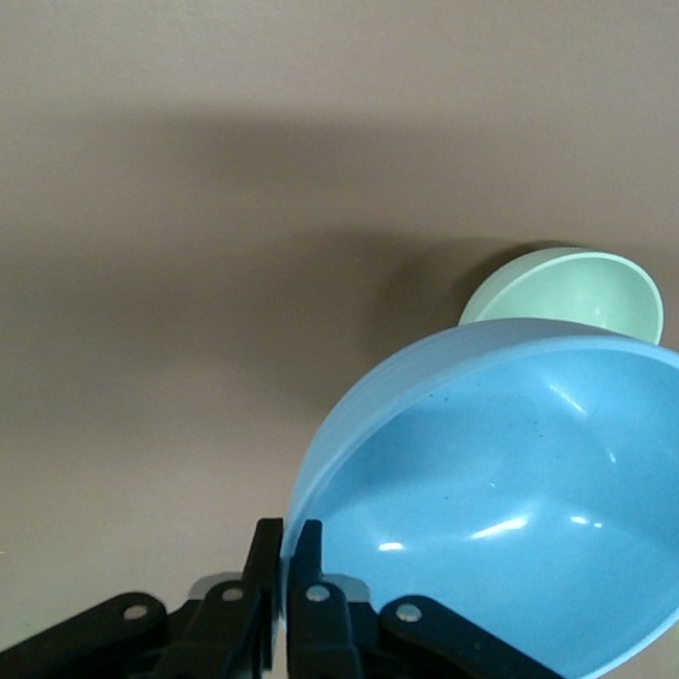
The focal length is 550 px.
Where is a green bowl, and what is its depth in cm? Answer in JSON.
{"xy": [596, 289], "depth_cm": 35.1}
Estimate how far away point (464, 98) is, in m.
0.312
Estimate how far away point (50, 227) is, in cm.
31.1
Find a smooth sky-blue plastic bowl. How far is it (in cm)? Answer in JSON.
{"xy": [542, 477], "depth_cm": 18.3}
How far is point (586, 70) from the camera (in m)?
0.315
